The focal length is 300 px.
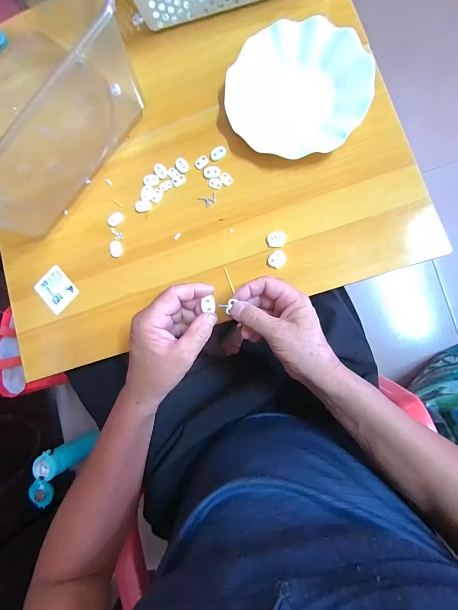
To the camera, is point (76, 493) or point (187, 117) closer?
point (76, 493)

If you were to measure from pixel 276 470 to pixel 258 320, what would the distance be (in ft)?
0.520

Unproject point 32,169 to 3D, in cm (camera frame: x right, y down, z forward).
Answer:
(-29.4, -20.3, 45.1)

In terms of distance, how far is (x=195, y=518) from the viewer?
0.303 m

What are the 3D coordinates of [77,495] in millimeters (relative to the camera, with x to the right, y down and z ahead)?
(-159, 200, 316)

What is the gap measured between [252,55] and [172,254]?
290 mm

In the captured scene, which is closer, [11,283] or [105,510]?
[105,510]

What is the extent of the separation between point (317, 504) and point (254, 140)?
1.386 ft

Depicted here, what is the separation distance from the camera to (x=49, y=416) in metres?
0.882

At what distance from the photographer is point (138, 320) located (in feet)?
0.996

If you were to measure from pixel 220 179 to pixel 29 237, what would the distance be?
30.3 centimetres

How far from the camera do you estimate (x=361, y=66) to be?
1.246ft

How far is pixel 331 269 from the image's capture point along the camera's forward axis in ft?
1.277

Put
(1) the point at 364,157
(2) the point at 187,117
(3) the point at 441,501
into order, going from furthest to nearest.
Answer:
(2) the point at 187,117 → (1) the point at 364,157 → (3) the point at 441,501

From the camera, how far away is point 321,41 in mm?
398

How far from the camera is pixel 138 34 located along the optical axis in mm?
462

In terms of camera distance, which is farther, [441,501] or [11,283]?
[11,283]

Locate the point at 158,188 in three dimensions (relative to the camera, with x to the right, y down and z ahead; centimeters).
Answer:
(-10.1, -16.6, 43.2)

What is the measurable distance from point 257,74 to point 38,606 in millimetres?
646

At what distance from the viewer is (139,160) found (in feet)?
1.458

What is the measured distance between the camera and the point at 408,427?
307mm

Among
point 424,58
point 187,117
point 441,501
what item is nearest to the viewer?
point 441,501

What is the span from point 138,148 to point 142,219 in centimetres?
11.0
